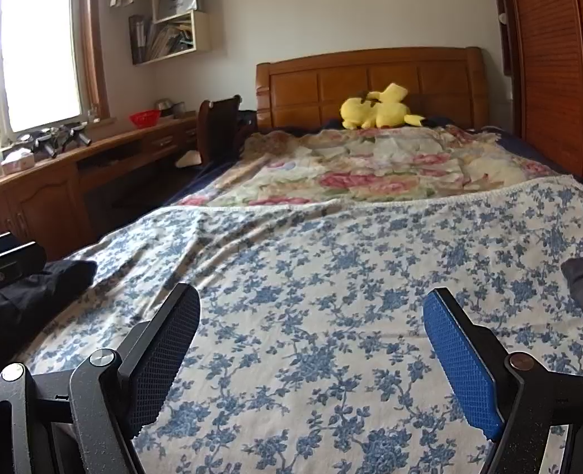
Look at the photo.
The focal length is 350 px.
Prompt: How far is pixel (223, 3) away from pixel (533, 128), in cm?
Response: 207.6 centimeters

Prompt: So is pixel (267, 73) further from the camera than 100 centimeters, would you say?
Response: yes

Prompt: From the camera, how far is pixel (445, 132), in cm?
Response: 157.2 centimeters

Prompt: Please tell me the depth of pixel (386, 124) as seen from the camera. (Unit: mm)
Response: 1725 millimeters

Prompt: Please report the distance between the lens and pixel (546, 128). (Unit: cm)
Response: 114.9 centimeters

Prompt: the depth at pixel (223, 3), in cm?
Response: 192.6 centimeters

